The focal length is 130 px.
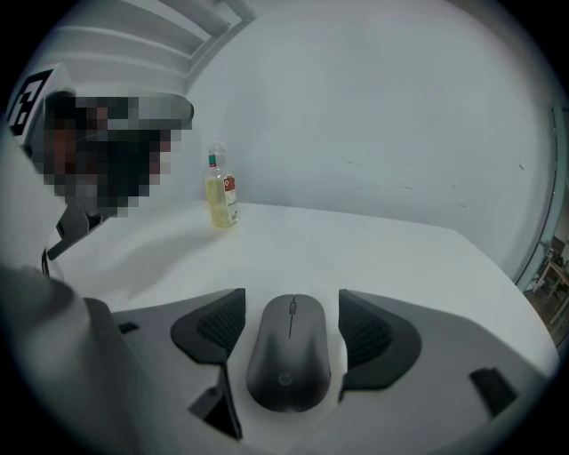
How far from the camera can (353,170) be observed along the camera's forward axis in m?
0.513

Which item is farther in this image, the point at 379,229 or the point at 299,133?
the point at 299,133

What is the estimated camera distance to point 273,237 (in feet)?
1.018

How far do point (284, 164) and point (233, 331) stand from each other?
2.066ft

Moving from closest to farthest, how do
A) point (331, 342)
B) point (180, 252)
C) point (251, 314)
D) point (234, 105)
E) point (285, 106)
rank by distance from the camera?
1. point (331, 342)
2. point (251, 314)
3. point (180, 252)
4. point (285, 106)
5. point (234, 105)

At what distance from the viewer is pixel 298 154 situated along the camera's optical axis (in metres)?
0.557

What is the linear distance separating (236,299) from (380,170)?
65.0cm

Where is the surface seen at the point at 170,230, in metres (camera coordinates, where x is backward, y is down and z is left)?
(-0.329, 0.016, 0.345)

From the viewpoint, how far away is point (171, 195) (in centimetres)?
72.1

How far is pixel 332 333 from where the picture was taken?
0.126m

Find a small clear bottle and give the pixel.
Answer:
[219,198]

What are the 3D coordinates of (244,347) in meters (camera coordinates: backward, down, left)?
(-0.112, 0.131, 0.044)

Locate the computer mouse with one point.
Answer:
[292,355]

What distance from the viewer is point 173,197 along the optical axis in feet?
2.234

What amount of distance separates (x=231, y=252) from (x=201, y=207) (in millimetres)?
367

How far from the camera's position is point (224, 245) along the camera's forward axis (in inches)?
10.90

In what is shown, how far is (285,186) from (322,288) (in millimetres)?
529

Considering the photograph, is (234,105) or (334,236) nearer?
(334,236)

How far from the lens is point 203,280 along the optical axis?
19.0 centimetres

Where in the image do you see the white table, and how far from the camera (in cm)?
[383,254], 24.8 cm
